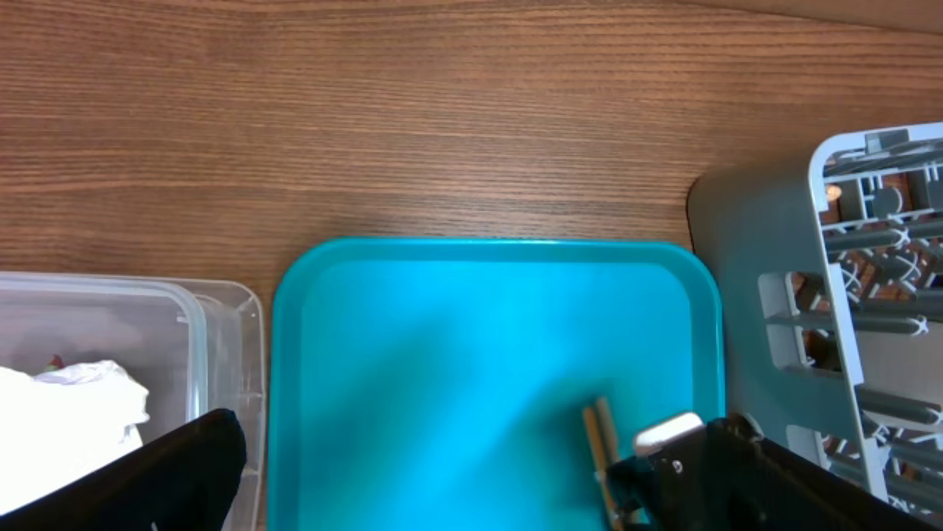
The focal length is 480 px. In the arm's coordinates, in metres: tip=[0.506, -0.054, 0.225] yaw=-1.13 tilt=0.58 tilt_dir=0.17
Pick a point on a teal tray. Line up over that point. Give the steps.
Teal tray: pixel (453, 341)
Where the gripper would land: (410, 349)
Gap right in the image ≈ 0.028 m
Gap up in the image ≈ 0.006 m
Image right, in the arm's axes = (cos(yaw), sin(yaw)) = (cos(-1.13), sin(-1.13)) = (0.427, -0.904)
Image up, in the arm's axes = (-sin(yaw), cos(yaw)) = (0.904, 0.427)
Move = gap right × image right + gap up × image up = 0.028 × (0.427, -0.904) + 0.006 × (0.904, 0.427) = (0.017, -0.023) m
Target = tip + move = (0.506, -0.054) + (0.017, -0.023) = (0.523, -0.077) m
Length of the move = √(0.017² + (-0.023)²) = 0.029 m
Lined up before the move (within 0.02 m)? 0.029 ≥ 0.02, so no
